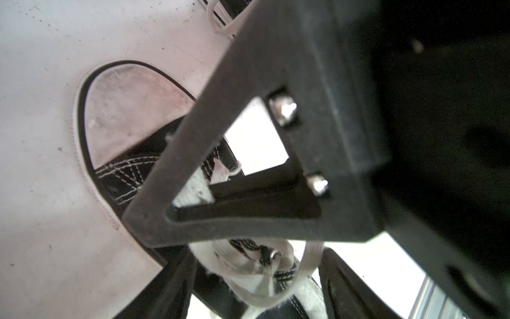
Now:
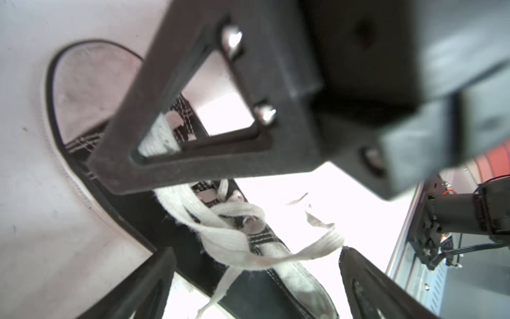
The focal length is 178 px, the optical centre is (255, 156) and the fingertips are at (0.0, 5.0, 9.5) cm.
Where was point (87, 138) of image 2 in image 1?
[115, 164]
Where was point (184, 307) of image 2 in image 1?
out of view
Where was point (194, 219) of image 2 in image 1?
[222, 263]
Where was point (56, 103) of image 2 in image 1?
[87, 129]
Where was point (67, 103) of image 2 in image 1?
[97, 128]
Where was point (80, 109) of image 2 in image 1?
[110, 134]
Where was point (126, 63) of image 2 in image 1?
[153, 84]
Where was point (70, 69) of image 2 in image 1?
[100, 94]
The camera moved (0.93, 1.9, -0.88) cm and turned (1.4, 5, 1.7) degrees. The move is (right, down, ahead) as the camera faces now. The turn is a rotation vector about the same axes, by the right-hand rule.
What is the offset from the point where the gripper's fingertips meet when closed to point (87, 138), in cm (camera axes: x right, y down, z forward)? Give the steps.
Match in image 1: (115, 164)
Lens distortion: small
Corrected for the turn = (115, 164) rotated by (-1.4, -5, -1.7) degrees = (88, 174)
Disparity in y = 174 - 138 = 36 px
Pixels from centre = 174 - 156 = 18 px
Depth = (focal length × move down - pixels from centre × move ahead) / disparity = (178 × 1.9 - 18 × (-0.88)) / 36 = (338.2 - (-15.84)) / 36 = 354.04 / 36 = 9.8 cm
Right of the camera = (x - centre x) × depth / focal length = (87 - 255) × 9.8 / 178 = -9.2 cm
Down from the camera = (y - centre y) × depth / focal length = (138 - 156) × 9.8 / 178 = -1.0 cm
From the fingertips = (right, down, depth) - fingertips = (-9.2, -1.0, 9.8) - (0.0, 5.0, 9.5) = (-9.2, -6.0, 0.3) cm
Would closing now pinch that exact spot? no
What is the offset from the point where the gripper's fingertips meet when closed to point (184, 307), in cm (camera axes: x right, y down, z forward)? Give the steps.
Match in image 1: out of view, so can't triangulate
Depth ≈ 13.4 cm
Right of the camera ≈ -5.4 cm
Down from the camera ≈ 10.7 cm
From the fingertips = (right, down, depth) - fingertips = (-5.4, 10.7, 13.4) - (0.0, 5.0, 9.5) = (-5.4, 5.7, 3.9) cm
Would closing now pinch that exact spot? no
